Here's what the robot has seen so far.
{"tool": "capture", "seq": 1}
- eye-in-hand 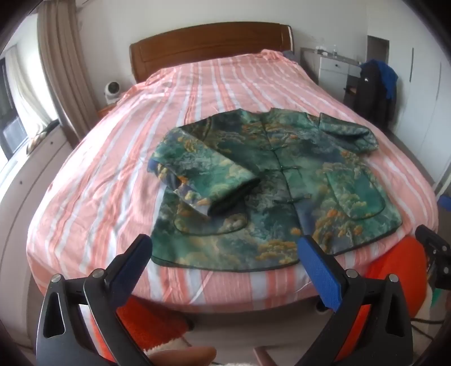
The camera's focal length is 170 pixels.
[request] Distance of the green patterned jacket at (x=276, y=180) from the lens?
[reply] 372 mm
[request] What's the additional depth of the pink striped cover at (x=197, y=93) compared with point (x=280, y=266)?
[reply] 743 mm
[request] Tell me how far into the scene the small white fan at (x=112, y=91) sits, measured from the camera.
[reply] 1519 mm
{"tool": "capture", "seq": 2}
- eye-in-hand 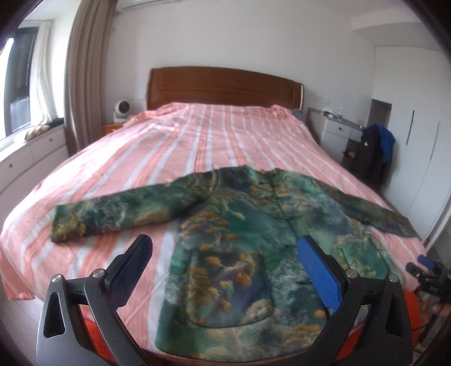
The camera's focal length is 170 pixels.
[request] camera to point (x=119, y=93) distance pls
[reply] 1695 mm
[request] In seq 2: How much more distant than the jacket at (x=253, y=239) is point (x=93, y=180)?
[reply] 140 mm
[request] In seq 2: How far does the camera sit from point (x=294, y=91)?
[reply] 1729 mm
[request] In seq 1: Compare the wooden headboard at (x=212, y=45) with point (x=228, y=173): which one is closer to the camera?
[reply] Point (x=228, y=173)
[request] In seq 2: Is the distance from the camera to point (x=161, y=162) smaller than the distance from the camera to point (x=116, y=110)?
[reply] Yes
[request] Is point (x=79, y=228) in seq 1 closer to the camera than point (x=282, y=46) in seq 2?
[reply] Yes
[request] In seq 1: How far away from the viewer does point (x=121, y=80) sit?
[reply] 1582 mm
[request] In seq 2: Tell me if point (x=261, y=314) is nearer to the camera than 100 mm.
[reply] No
